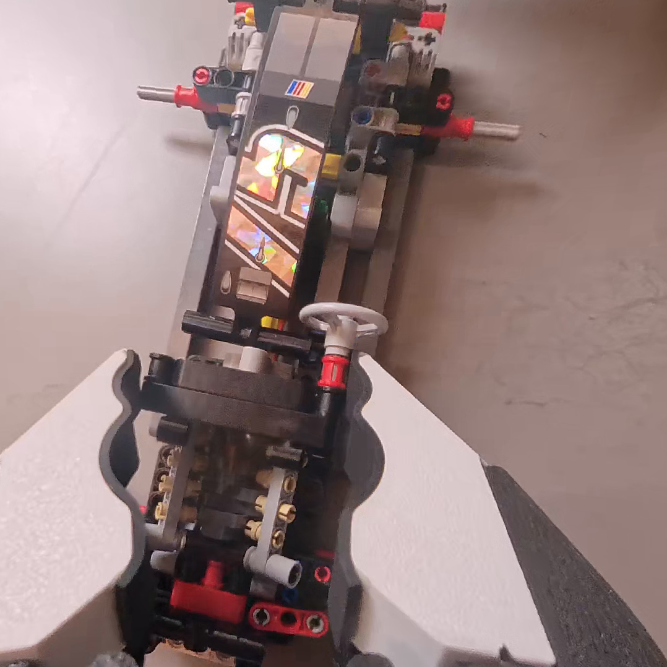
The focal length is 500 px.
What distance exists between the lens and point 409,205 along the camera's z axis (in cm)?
20.3

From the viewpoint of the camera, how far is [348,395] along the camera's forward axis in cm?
13.3

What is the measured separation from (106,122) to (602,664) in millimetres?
228

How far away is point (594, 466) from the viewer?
0.184m

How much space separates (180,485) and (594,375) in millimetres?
146

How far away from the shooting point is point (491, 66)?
218mm

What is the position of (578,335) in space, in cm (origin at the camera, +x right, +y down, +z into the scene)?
(8.2, 0.3, 19.5)

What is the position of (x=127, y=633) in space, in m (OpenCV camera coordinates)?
(-0.030, 0.044, 0.063)

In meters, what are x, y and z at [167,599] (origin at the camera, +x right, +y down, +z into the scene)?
(-0.050, 0.081, 0.134)

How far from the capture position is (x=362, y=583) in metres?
0.068

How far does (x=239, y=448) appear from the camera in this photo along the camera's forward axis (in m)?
0.140

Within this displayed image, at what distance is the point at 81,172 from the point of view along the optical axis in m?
0.198

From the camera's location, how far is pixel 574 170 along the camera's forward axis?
0.689ft

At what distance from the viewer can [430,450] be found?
9.8 centimetres
